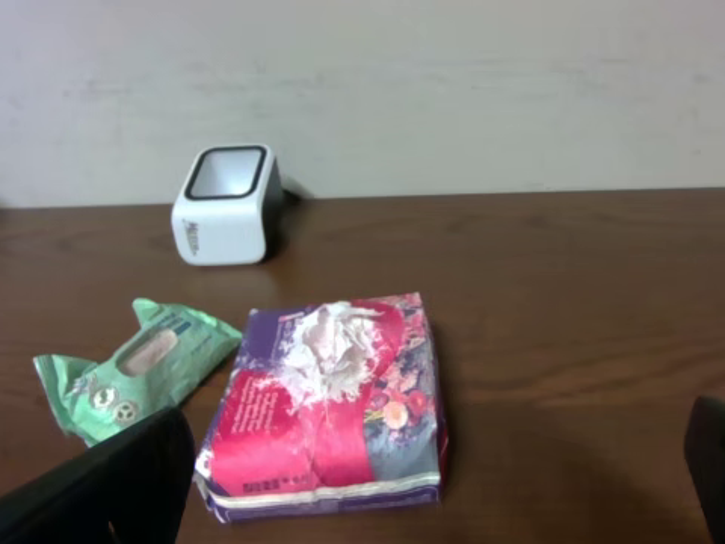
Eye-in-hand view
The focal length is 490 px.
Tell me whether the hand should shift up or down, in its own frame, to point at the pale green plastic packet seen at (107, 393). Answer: down
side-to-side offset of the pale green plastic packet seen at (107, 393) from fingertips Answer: 19.0 centimeters to the left
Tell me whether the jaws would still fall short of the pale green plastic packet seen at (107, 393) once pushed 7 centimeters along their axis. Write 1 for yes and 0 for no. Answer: 1
